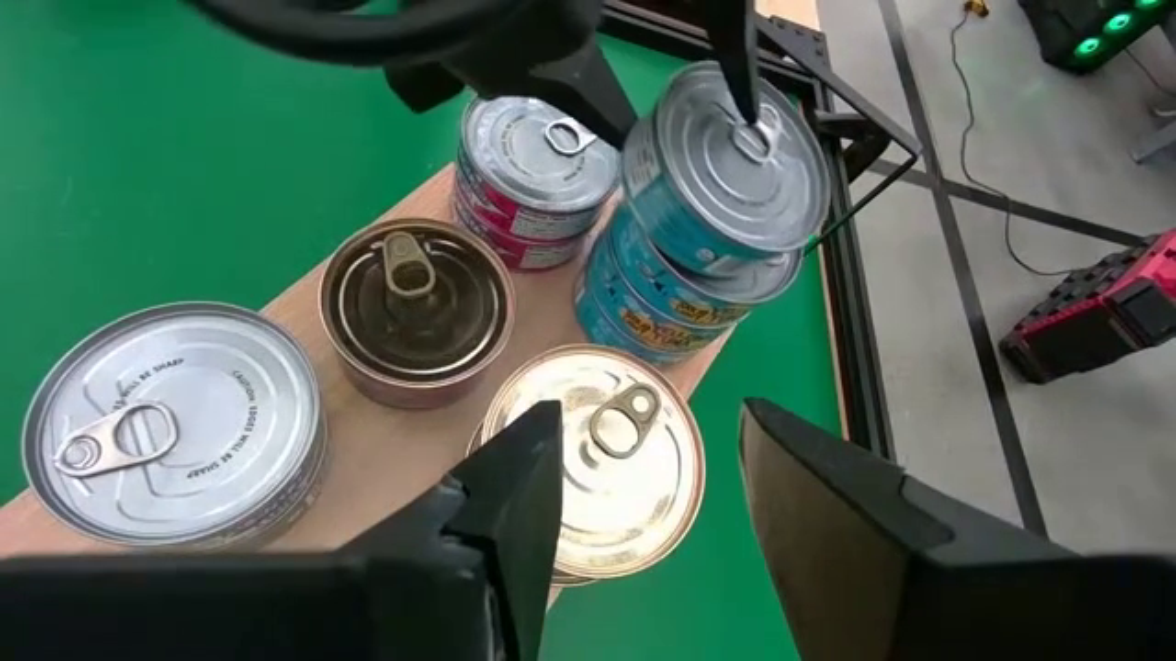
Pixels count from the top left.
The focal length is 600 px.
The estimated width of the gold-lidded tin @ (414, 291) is 81 mm.
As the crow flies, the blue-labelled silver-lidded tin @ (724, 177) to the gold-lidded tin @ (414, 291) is 138 mm.
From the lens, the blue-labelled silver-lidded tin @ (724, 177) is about 237 mm away.
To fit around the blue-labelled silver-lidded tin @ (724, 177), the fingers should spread 79 mm.
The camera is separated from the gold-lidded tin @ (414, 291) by 260 mm.
